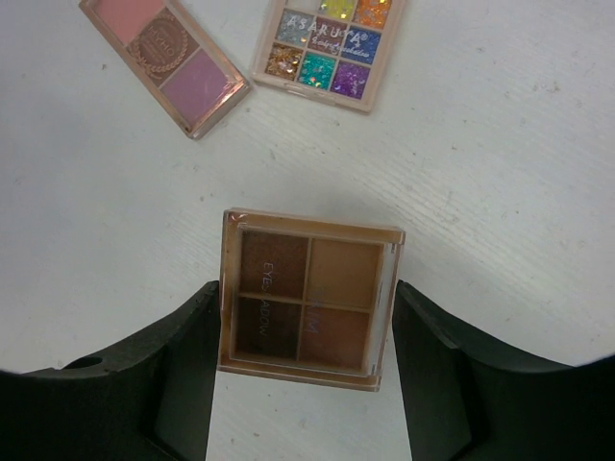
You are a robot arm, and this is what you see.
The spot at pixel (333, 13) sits 8 inches from the camera.
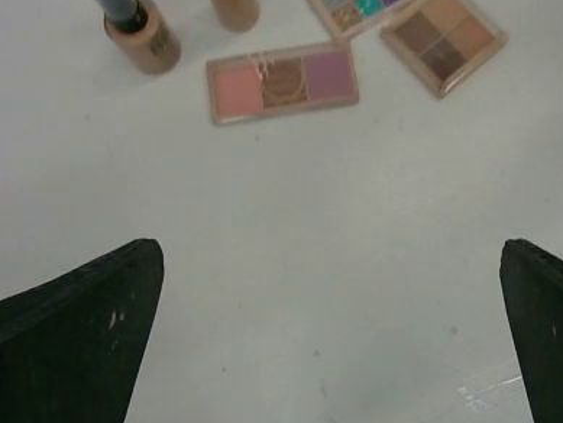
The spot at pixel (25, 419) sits 4 inches from the camera.
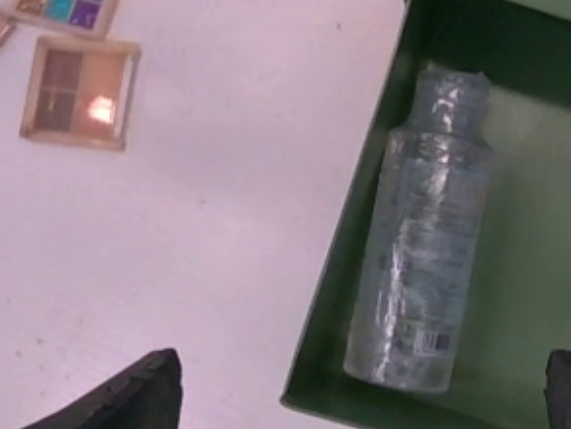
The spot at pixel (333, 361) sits 12 inches from the camera.
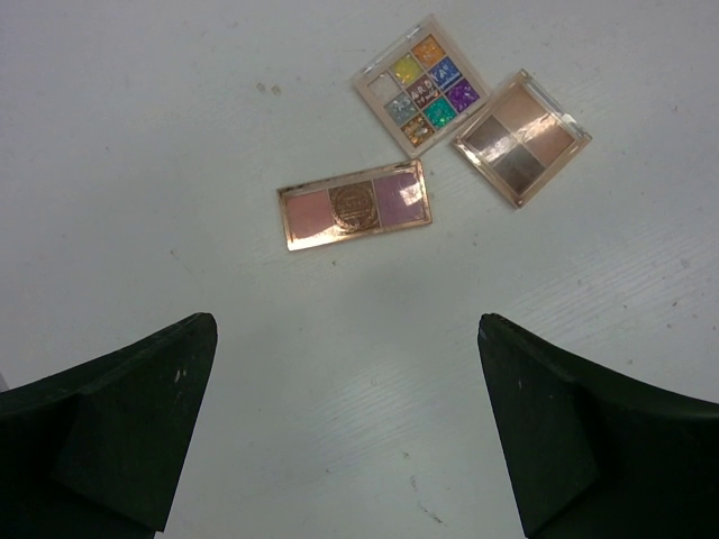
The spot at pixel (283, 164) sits 13 inches from the camera.
